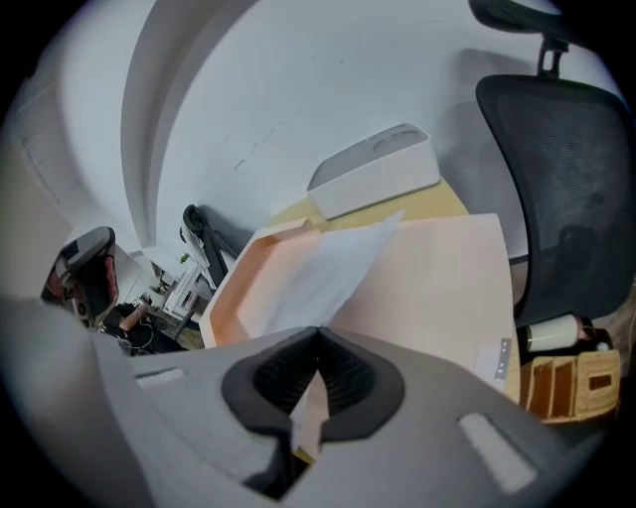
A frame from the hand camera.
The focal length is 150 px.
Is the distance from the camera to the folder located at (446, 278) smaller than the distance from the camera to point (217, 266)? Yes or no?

yes

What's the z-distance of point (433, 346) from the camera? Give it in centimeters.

I'd estimate 12.0 centimeters.

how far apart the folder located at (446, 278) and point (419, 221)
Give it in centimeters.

Roughly 10.3 centimeters.

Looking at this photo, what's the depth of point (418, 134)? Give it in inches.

Roughly 8.0 inches from the viewpoint.

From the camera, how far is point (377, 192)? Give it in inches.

About 10.8 inches.

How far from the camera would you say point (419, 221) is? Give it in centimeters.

21.3 centimeters or so.

